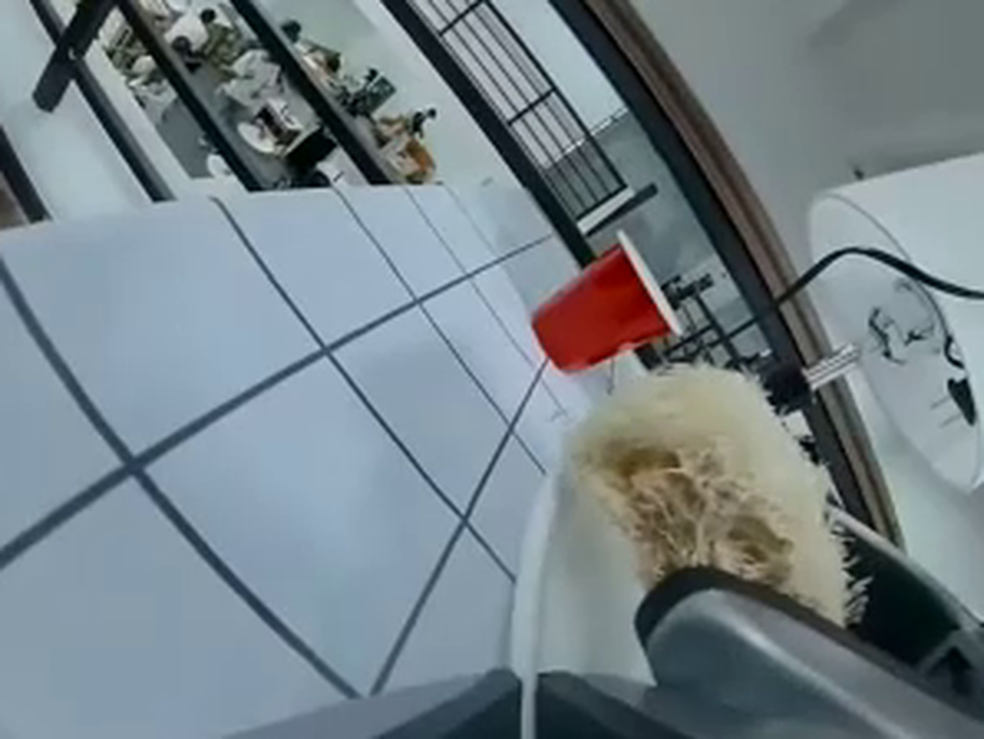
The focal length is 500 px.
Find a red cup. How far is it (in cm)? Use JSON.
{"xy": [609, 308], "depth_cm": 28.6}
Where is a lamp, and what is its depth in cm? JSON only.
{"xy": [969, 374], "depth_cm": 19.6}
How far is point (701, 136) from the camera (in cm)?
57.3
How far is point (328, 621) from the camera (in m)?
0.101
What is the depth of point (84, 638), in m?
0.059
